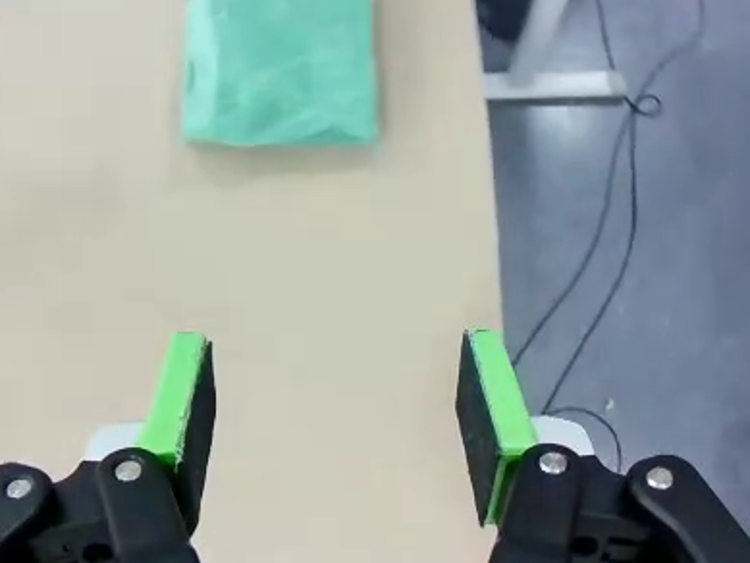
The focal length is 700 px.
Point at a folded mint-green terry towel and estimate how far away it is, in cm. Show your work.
Location: (280, 45)
Edges: (185, 47), (374, 41)
Apparent size = √((374 - 185)² + (47 - 41)²) = 189 px
Real size ≈ 16.7 cm
Depth = focal length × real size / apparent size = 700 × 16.7 / 189 = 61.9 cm
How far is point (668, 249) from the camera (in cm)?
136.2
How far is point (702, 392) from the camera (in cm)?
126.6
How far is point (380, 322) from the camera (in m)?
0.539
